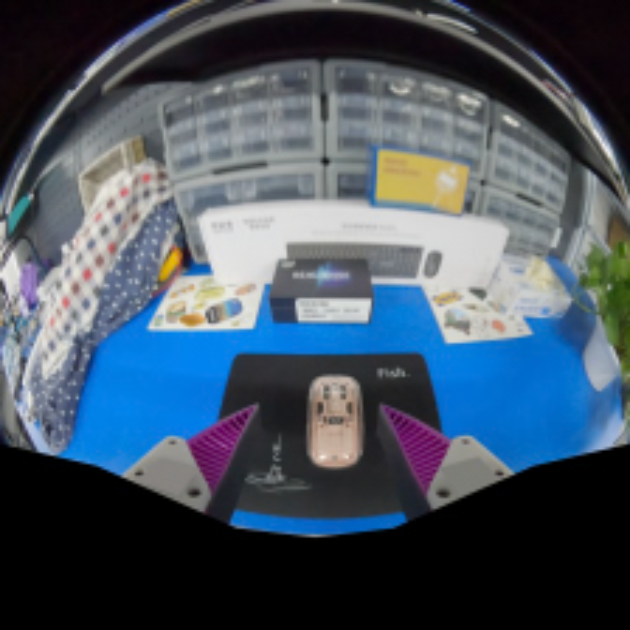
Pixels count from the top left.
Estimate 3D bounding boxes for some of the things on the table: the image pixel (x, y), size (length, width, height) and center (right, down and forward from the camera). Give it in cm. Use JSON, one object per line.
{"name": "small black box", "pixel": [302, 291], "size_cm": [14.3, 8.8, 5.6], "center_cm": [1.1, -3.3, 37.6]}

